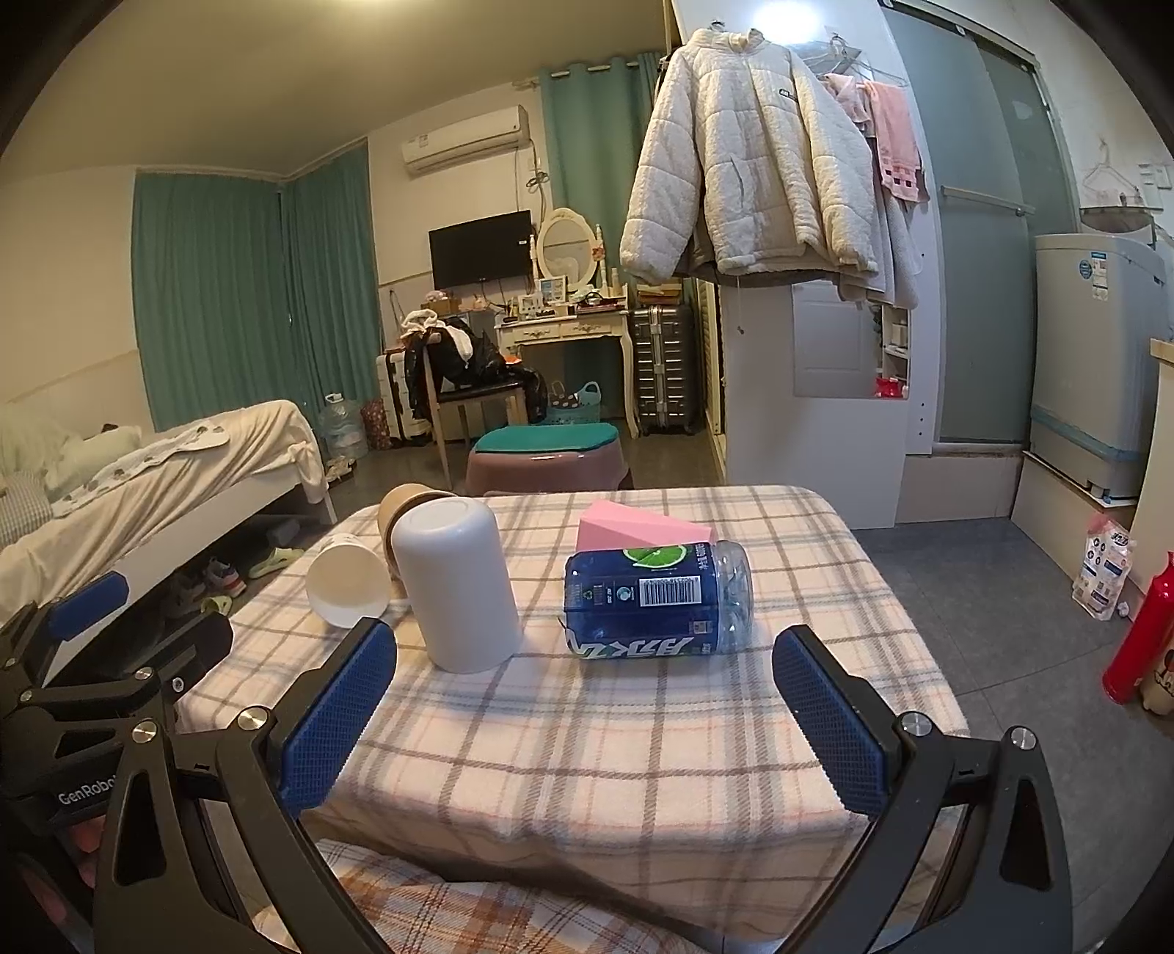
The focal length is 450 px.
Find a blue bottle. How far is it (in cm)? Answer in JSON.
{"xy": [657, 602], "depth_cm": 24.5}
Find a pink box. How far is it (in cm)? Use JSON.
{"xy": [632, 529], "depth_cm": 32.3}
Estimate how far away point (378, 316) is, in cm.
297.7
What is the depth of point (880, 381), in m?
1.211
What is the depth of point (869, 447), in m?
1.192
